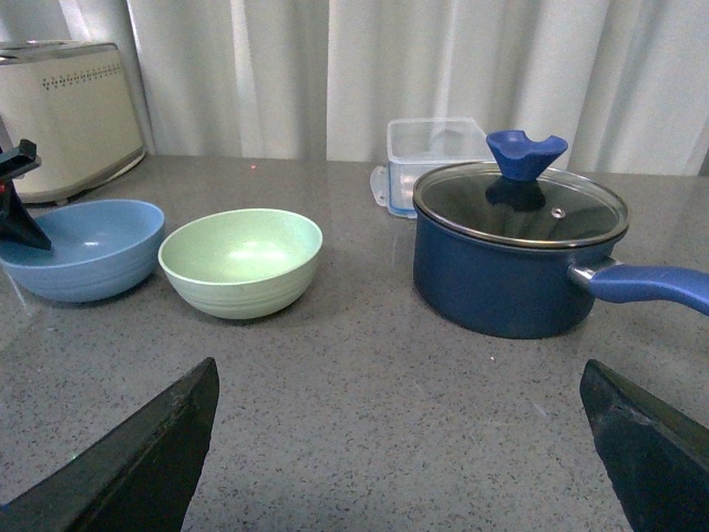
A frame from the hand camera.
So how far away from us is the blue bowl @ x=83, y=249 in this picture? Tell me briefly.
Maybe 42.9cm.

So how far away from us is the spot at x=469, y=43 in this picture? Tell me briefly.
Maybe 61.3cm.

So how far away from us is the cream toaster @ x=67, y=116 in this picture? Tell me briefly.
Maybe 55.5cm.

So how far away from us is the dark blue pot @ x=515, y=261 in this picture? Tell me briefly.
Maybe 29.9cm.

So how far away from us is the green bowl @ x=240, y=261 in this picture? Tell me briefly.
Maybe 41.7cm.

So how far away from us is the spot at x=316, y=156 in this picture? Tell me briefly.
Maybe 76.5cm.

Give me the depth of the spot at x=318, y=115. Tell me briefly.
Estimated at 72.2cm.

